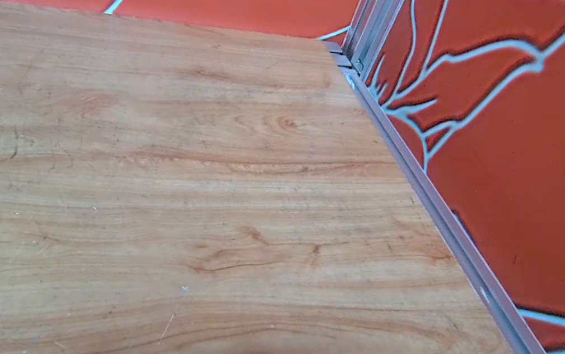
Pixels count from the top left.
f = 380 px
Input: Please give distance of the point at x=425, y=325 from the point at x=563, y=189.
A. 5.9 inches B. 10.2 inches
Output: A
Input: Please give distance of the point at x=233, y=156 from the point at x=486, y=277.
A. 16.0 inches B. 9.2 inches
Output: B
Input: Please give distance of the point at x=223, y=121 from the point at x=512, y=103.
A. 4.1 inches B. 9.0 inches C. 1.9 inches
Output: B
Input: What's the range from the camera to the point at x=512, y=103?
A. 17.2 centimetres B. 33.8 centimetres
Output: B
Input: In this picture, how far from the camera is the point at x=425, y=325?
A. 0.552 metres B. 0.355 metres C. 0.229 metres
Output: C
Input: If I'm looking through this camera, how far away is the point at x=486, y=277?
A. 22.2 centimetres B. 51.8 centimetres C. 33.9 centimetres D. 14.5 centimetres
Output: C
